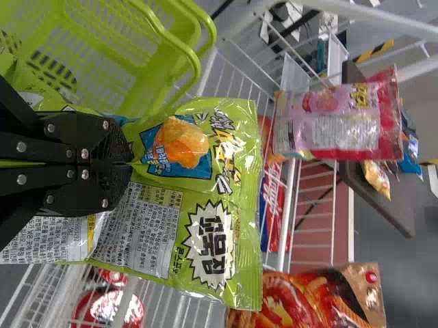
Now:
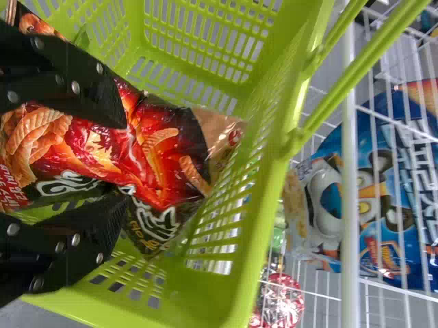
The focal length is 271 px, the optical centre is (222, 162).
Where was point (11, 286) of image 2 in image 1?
on the gripper
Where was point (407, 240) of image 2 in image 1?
hidden
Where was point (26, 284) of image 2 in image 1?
out of view
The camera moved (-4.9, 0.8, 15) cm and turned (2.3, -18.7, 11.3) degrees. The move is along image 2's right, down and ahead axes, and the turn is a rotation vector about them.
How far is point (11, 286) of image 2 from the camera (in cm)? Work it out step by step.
Same point in image 1: it moves with the camera, so can't triangulate
Estimated depth ~ 10.4 cm
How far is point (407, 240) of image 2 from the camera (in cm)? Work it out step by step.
Same point in image 1: hidden, so can't triangulate
Estimated depth ~ 32.5 cm
